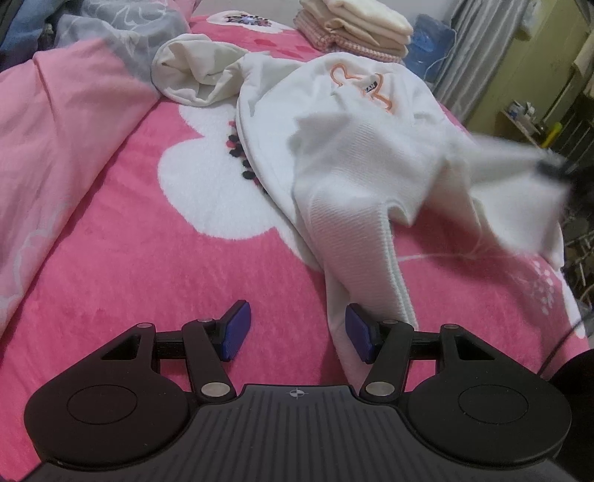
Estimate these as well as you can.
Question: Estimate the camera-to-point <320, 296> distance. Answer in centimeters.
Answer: about 17.5 centimeters

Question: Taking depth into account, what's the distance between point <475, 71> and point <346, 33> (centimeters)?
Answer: about 115.6 centimeters

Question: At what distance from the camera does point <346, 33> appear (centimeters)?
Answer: about 46.7 centimeters

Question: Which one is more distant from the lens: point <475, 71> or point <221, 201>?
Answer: point <475, 71>

